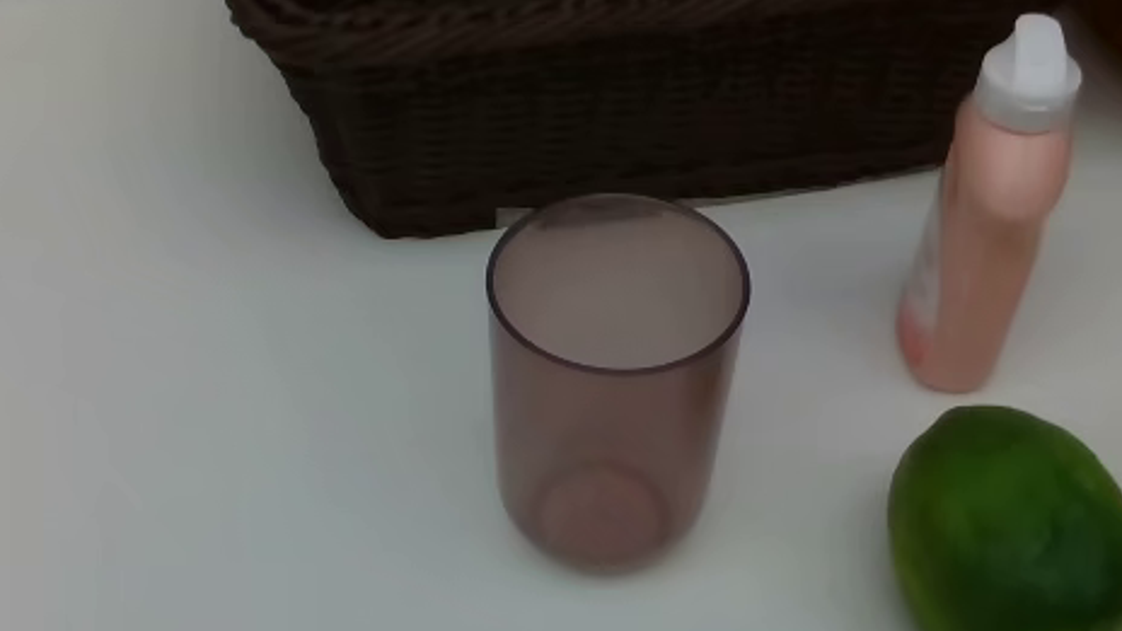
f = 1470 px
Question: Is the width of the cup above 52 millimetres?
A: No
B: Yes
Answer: B

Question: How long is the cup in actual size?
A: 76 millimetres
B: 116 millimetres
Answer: B

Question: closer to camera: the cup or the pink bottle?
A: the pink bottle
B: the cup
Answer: B

